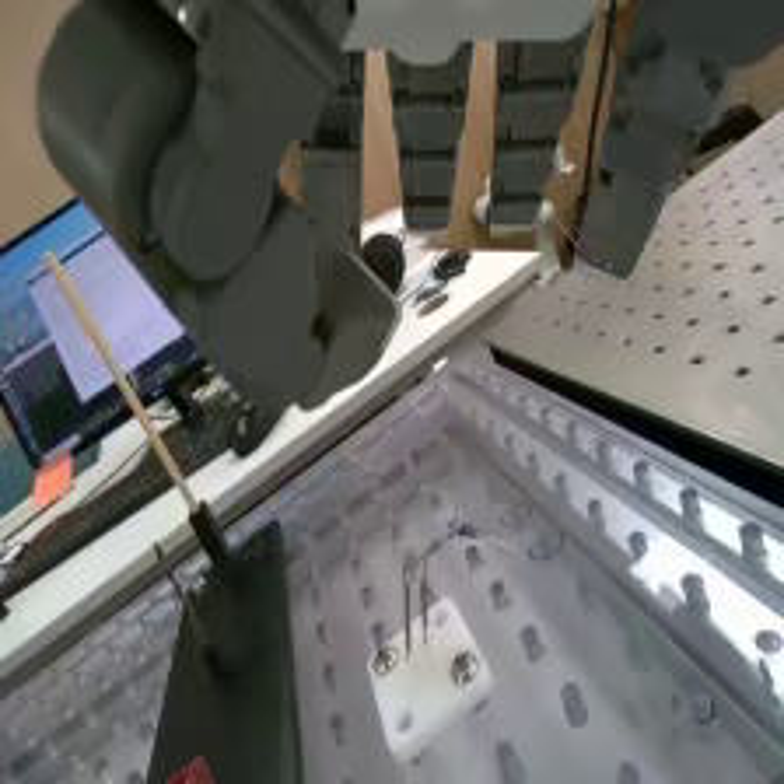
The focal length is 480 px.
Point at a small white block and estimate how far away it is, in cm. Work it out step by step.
Location: (421, 698)
Edges: (393, 642), (458, 720)
Size in pixels = √((458 − 393)² + (720 − 642)²) = 102 px
Actual size ≈ 3.7 cm
Depth = focal length × actual size / size in pixels = 480 × 3.7 / 102 = 17.4 cm
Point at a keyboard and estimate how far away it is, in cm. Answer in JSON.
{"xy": [194, 446], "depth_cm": 84.1}
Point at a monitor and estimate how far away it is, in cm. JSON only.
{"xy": [57, 397], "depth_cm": 94.2}
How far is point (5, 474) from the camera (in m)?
2.142
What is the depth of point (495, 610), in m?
0.193
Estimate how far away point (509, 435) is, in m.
0.282
